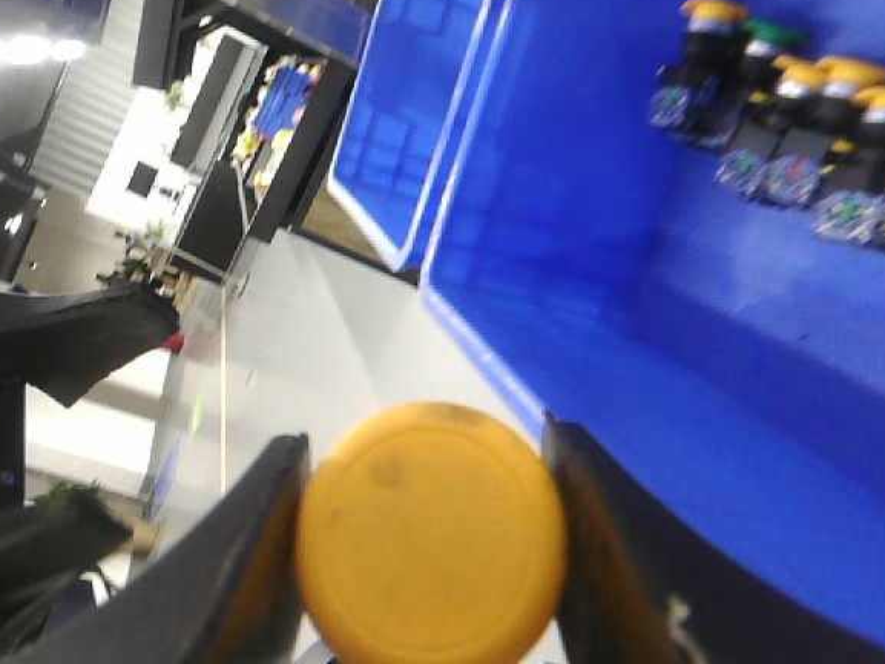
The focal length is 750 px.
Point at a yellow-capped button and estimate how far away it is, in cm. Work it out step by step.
Pixel: (433, 555)
Endpoints: (298, 533), (565, 533)
Size in pixels = 565 − 298 = 267 px
True size ≈ 3.5 cm
Distance = focal length × true size ÷ size in pixels = 750 × 3.5 ÷ 267 = 9.8 cm
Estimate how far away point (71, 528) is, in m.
0.21
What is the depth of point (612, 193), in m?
0.53
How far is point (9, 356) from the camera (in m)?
0.26
